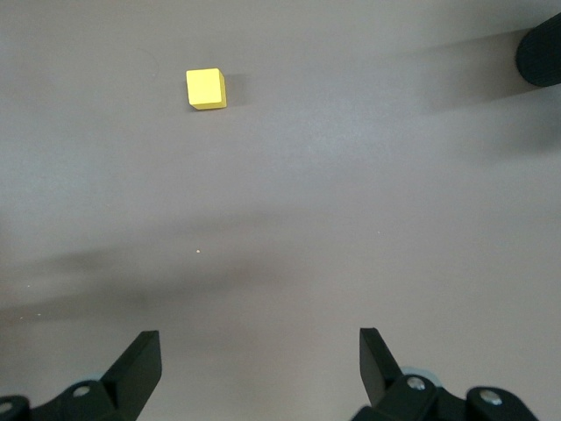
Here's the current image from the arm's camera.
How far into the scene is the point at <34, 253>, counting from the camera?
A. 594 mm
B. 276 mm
A
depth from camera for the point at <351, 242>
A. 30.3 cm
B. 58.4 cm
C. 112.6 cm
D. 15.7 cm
B
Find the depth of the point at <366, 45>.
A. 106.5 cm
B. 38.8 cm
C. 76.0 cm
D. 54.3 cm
D
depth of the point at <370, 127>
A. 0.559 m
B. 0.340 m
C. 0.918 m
A
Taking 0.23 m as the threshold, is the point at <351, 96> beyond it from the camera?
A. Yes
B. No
A
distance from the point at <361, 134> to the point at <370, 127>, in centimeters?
1.8 cm
